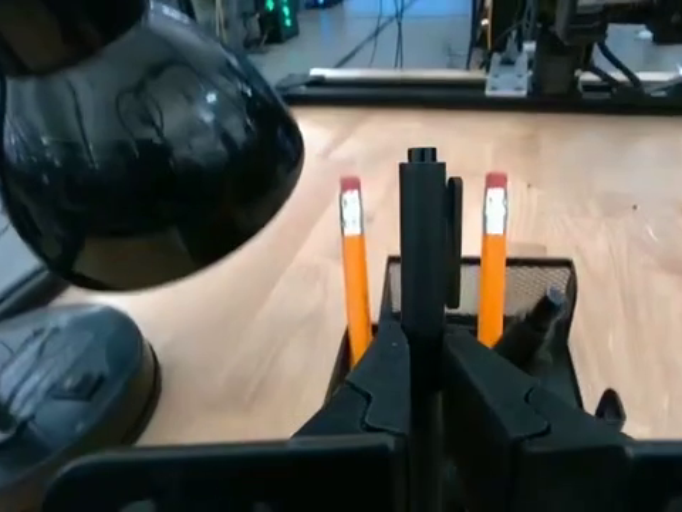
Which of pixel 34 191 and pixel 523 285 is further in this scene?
pixel 523 285

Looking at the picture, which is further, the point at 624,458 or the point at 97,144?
the point at 97,144

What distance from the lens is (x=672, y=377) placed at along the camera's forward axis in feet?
0.761

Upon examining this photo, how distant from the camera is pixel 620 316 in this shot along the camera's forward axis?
0.892 feet

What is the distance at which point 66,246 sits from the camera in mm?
181

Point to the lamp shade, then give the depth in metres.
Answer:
(138,135), 0.169 metres

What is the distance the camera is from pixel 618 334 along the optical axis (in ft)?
0.852

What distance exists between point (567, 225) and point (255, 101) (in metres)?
0.272

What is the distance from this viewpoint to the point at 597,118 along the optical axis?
0.510m

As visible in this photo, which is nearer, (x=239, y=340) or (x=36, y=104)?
(x=36, y=104)

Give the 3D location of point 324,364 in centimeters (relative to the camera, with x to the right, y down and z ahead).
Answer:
(-0.9, 6.4, 27.4)

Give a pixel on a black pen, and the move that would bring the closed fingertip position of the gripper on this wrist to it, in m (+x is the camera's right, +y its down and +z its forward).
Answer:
(419,242), offset (-0.002, -0.023, -0.006)

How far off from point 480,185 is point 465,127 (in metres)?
0.139

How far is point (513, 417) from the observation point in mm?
62

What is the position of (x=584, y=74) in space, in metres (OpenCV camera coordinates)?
(0.301, -0.224, 0.542)

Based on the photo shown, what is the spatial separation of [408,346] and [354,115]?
536mm

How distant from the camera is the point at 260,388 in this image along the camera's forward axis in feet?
0.872

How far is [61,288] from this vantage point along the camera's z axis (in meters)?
0.355

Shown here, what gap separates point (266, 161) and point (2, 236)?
2.494 m
